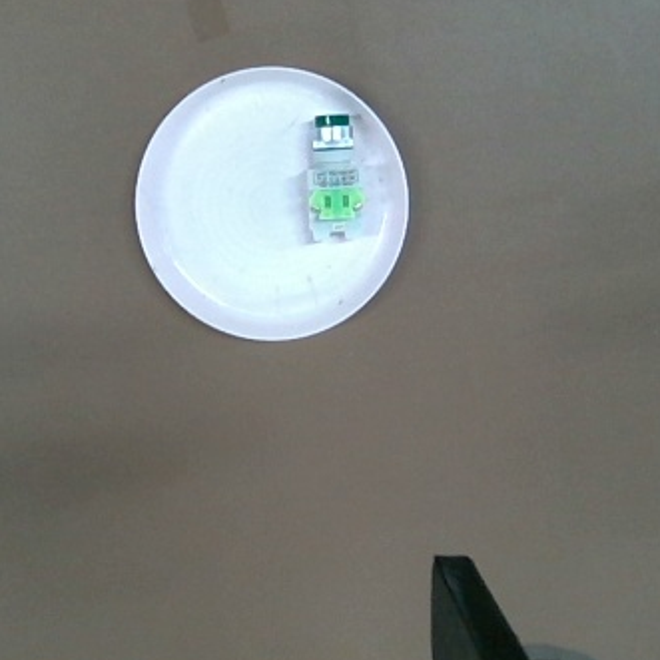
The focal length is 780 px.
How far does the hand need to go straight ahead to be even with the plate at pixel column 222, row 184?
0.38 meters
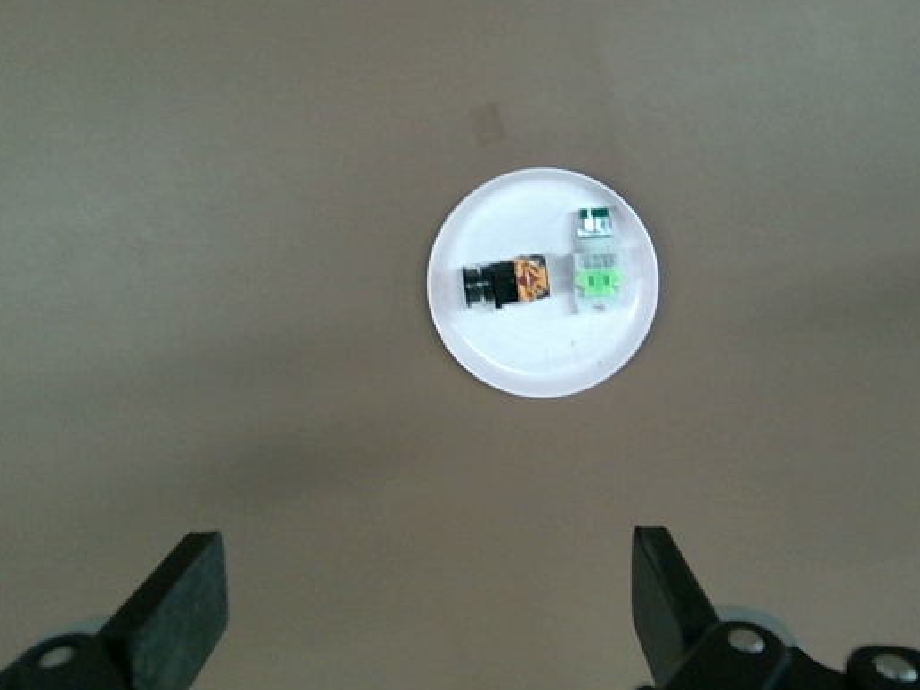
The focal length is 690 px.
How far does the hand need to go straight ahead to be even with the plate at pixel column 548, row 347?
0.41 meters
